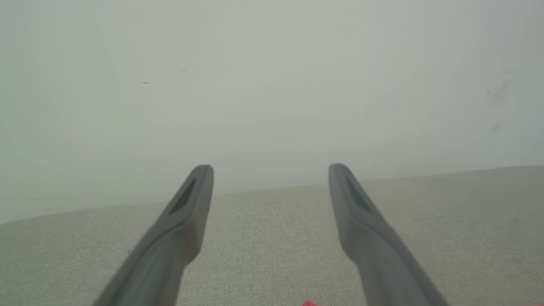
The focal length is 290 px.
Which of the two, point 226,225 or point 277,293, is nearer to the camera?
point 277,293

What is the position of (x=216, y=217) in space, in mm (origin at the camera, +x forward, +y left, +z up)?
(414, 77, -90)

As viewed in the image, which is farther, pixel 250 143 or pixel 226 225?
pixel 250 143

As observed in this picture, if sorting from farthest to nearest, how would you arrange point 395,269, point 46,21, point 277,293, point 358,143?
point 358,143
point 46,21
point 277,293
point 395,269

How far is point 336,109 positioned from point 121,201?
0.522m

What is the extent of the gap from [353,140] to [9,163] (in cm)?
73.3

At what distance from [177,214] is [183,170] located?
1.950 feet

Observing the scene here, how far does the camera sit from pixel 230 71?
1.924 ft

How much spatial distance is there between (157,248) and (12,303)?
337 mm

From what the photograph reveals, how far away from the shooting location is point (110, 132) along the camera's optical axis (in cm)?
59.8

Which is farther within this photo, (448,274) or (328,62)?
(328,62)

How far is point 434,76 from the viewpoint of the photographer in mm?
664

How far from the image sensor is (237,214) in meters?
0.418

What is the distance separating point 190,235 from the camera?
0.269ft

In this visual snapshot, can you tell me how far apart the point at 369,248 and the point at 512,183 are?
1.882 feet

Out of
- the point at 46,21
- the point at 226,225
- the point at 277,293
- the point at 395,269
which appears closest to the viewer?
the point at 395,269

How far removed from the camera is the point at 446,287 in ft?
0.914

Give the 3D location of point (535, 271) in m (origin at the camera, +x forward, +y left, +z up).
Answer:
(0.291, -0.281, -0.127)

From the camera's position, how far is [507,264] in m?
0.303

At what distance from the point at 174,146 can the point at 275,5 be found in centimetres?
34.9

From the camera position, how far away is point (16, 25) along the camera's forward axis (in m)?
0.500

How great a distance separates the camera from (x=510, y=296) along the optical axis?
0.265 meters

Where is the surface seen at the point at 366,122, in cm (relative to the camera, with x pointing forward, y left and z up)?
(68.1, -22.2, 7.2)
